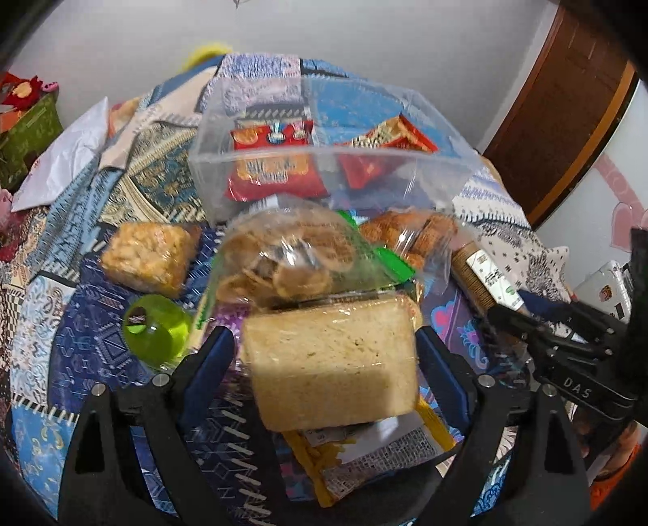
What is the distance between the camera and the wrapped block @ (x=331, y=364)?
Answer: approx. 0.092 metres
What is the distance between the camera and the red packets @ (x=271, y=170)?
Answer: approx. 0.165 metres
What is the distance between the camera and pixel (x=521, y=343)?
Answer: approx. 0.145 metres
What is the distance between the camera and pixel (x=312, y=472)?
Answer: approx. 0.097 metres
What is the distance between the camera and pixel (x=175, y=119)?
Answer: approx. 0.259 metres
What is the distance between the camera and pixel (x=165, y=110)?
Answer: approx. 0.272 metres
